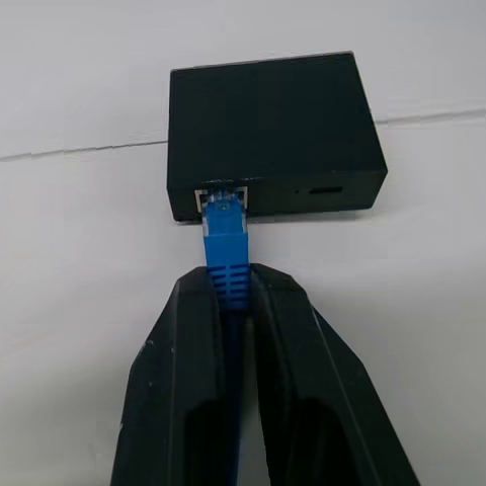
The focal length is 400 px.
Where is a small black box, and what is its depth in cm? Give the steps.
Location: (281, 129)
Opposite edges: (168, 143), (374, 129)
Size in pixels = √((374 - 168)² + (143 - 129)²) = 206 px
True size ≈ 5.2 cm
Depth = focal length × true size / size in pixels = 400 × 5.2 / 206 = 10.1 cm
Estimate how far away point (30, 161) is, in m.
0.140
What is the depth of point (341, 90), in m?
0.108
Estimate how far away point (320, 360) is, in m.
0.063
